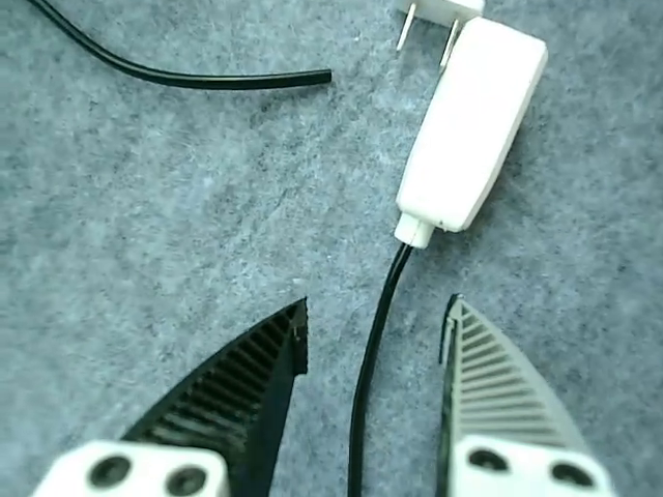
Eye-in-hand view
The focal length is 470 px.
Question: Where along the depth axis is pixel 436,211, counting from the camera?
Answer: approx. 0.118 metres

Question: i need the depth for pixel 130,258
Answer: approx. 0.149 metres

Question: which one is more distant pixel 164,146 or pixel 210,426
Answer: pixel 164,146

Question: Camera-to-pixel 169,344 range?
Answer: approx. 0.152 metres

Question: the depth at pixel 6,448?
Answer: approx. 0.159 metres

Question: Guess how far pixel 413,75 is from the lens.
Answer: approx. 0.138 metres

